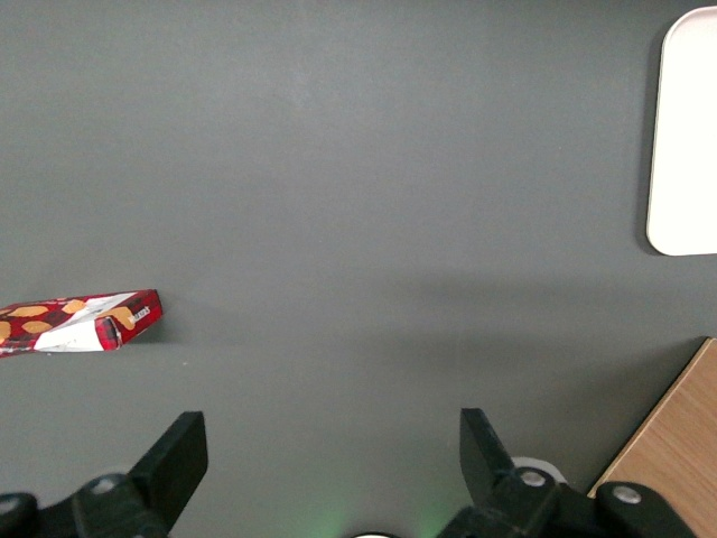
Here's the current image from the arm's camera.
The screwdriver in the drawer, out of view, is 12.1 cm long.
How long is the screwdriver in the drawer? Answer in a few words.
12.1 cm long

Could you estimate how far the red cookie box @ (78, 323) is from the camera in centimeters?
About 50.7cm

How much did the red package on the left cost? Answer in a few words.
Can't tell from the photo

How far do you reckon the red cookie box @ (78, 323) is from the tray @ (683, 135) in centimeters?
About 73.4cm

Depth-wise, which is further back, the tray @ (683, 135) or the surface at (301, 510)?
The surface at (301, 510)

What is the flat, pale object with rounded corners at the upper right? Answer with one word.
Tray

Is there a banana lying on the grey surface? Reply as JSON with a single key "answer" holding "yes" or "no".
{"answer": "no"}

